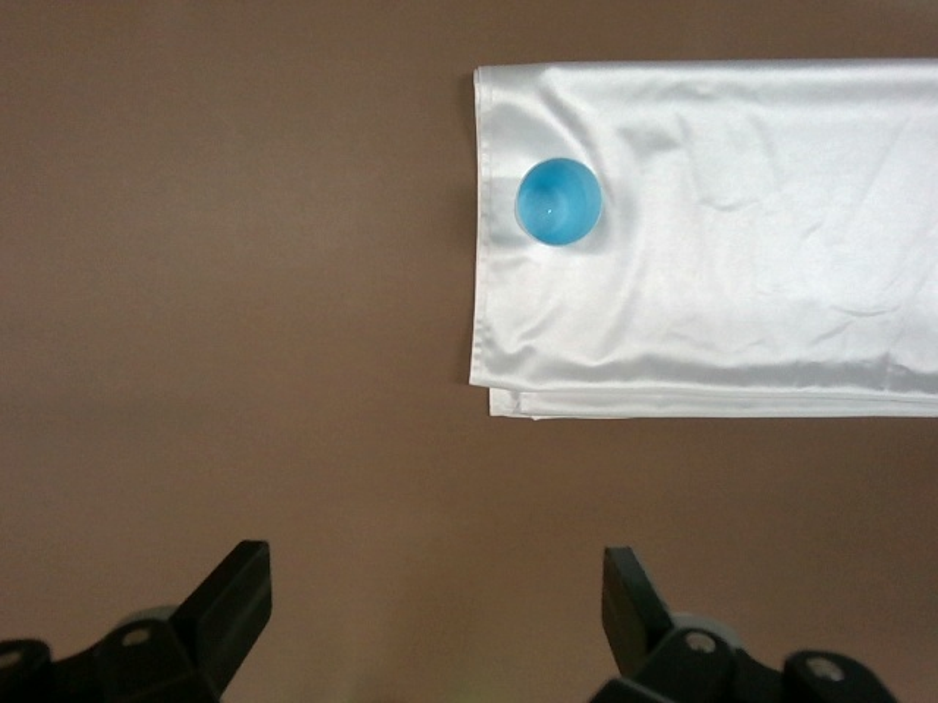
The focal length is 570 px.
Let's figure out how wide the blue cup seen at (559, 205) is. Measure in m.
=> 0.074 metres
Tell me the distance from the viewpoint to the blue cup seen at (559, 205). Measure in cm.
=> 48.6 centimetres
